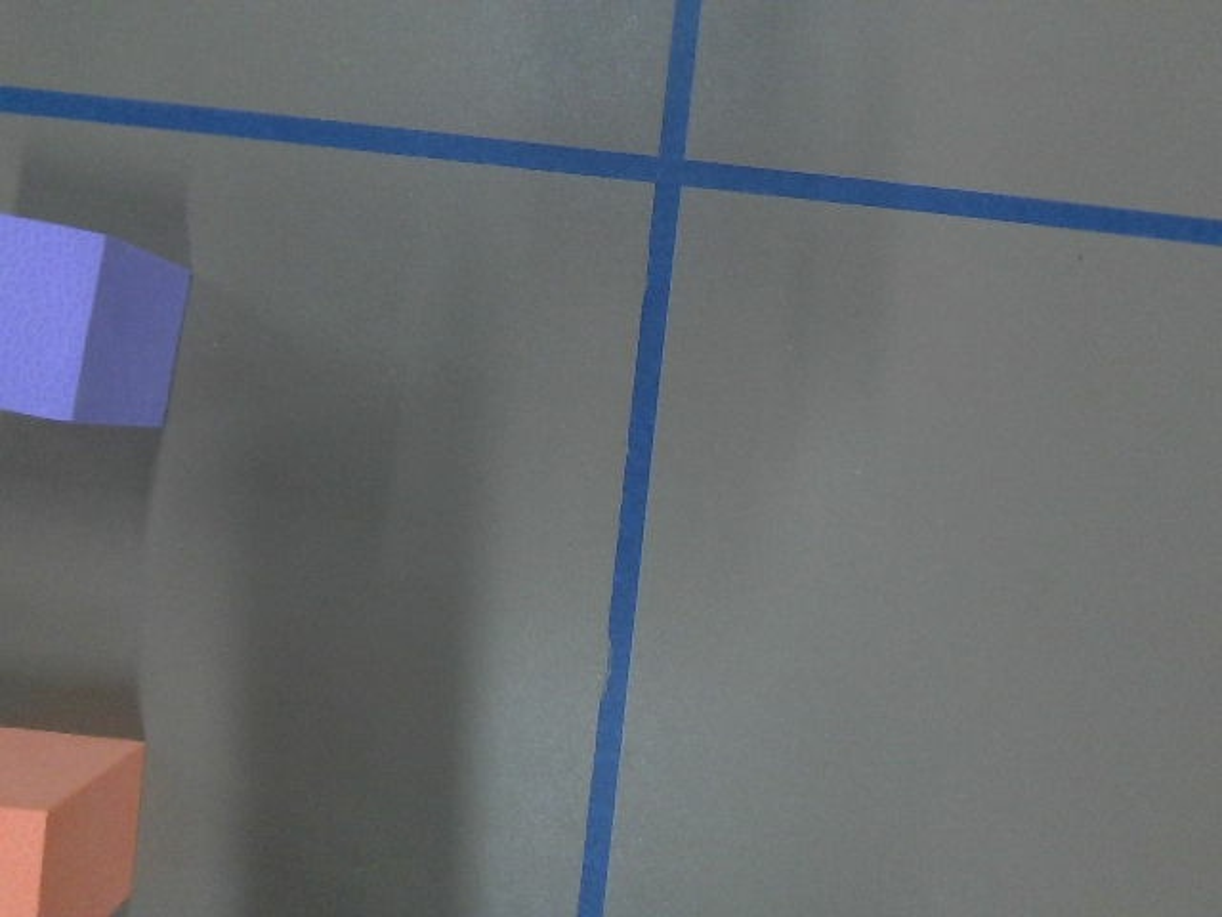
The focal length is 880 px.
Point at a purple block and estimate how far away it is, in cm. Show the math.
Location: (90, 304)
Endpoints: (64, 419), (98, 233)
Size in the image = sqrt((98 - 64)^2 + (419 - 233)^2) = 189 px
True size ≈ 6.0 cm
Distance = focal length * true size / size in the image = 880 * 6.0 / 189 = 27.9 cm
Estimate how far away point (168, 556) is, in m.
0.339
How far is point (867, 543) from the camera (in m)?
0.348
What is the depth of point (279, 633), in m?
0.341
